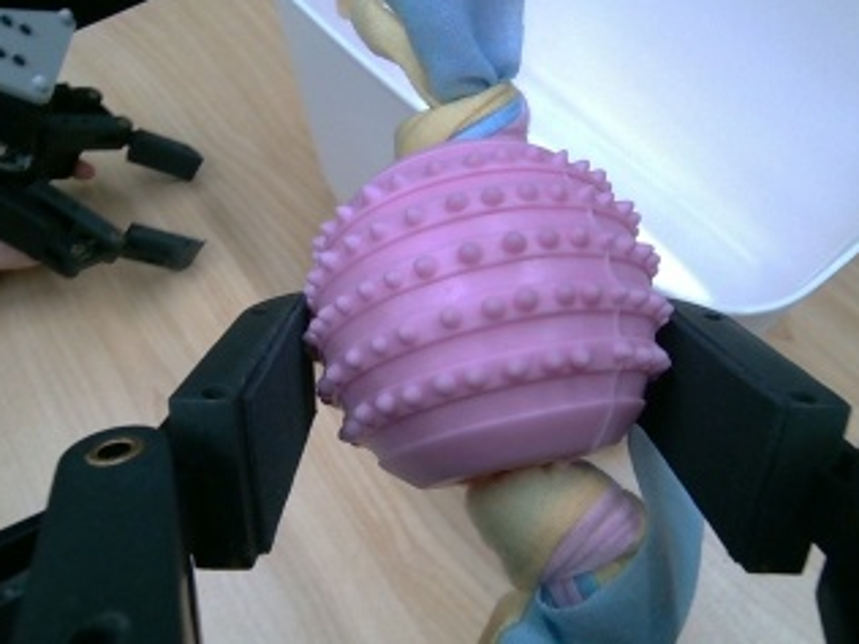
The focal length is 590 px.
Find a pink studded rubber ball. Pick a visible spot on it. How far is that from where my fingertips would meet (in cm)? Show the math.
Where the fingertips would meet: pixel (478, 352), depth ≈ 11.2 cm
Pink studded rubber ball: pixel (490, 311), depth ≈ 7.5 cm
Ahead = object depth - fingertip depth = 7.5 - 11.2 = -3.7 cm
Right of the fingertips ≈ -0.1 cm
Down from the fingertips ≈ -0.7 cm
Distance = sqrt(ahead^2 + right^2 + down^2) = sqrt((-3.7)^2 + (-0.1)^2 + (-0.7)^2) = 3.8 cm
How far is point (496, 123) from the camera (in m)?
0.096
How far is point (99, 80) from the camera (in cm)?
42.6
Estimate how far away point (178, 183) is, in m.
0.378
